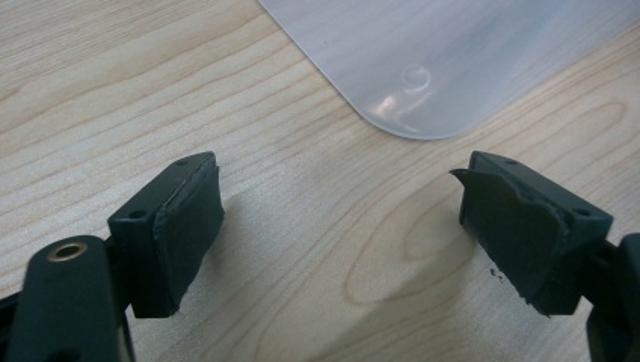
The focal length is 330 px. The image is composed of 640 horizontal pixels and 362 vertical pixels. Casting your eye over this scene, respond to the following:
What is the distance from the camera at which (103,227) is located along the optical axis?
10.3 cm

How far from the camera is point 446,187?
0.11 metres

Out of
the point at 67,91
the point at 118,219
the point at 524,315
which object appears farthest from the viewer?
the point at 67,91

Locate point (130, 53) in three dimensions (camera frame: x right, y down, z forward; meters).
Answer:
(-0.077, -0.052, 0.132)

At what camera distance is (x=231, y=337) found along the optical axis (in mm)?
91

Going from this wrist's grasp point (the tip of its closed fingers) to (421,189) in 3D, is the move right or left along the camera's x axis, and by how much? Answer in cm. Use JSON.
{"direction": "right", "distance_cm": 2.4}

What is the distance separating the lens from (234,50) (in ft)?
0.44

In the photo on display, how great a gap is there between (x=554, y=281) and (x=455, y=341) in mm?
37

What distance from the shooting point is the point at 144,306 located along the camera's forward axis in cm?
6.8

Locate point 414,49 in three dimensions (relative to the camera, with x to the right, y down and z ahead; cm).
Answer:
(3.9, -5.5, 13.6)

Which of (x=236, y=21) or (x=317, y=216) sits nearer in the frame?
(x=317, y=216)

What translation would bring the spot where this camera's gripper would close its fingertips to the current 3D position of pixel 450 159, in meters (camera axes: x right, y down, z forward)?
(0.036, -0.010, 0.004)

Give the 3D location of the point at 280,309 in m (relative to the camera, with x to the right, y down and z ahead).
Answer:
(-0.012, 0.037, 0.094)

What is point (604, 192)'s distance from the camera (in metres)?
0.11

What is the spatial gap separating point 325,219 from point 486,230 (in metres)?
0.05

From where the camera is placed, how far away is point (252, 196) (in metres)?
0.11

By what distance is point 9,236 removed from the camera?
101 millimetres

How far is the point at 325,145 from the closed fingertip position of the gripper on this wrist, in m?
0.02

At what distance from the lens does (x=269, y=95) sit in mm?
124

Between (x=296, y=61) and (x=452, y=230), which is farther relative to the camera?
(x=296, y=61)

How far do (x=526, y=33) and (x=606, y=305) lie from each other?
4.88 inches

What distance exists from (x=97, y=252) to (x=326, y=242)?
0.06m

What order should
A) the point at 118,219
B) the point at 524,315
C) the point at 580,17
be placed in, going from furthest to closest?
the point at 580,17 → the point at 524,315 → the point at 118,219

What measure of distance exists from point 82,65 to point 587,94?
20.1 centimetres

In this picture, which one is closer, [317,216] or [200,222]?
[200,222]

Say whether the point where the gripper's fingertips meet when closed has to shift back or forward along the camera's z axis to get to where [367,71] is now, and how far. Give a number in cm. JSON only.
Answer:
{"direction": "forward", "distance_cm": 1.8}

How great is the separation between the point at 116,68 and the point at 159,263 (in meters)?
0.10
